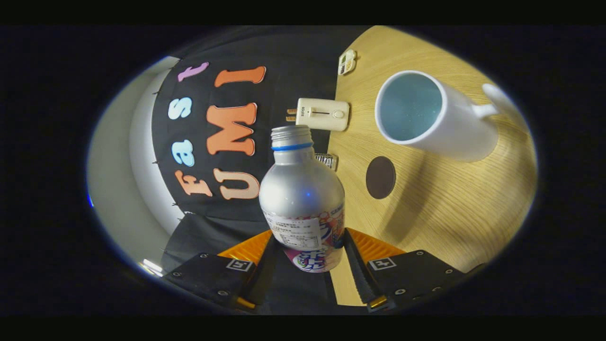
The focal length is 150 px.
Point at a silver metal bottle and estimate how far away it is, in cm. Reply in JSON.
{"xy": [300, 189], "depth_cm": 9.6}
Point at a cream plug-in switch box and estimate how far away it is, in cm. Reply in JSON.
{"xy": [325, 114], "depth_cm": 41.0}
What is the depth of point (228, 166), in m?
0.907
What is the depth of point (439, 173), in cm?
11.7
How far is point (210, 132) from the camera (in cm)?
75.5
